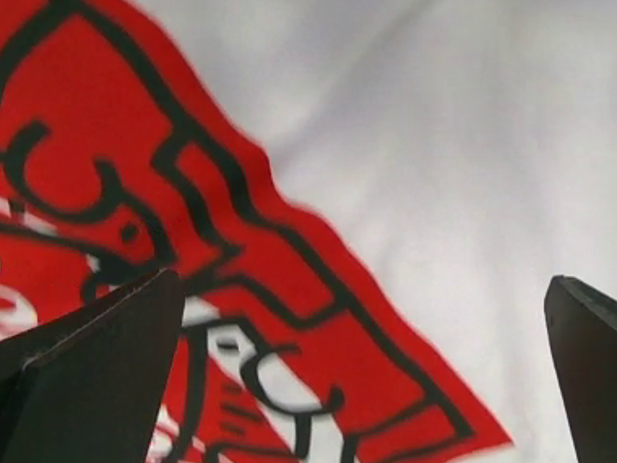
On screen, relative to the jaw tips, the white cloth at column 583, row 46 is higher.
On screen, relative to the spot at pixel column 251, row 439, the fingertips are higher.
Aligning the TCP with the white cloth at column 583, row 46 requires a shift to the right.
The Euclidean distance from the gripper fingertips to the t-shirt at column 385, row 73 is 0.060 m.
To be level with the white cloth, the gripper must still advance 0.054 m.
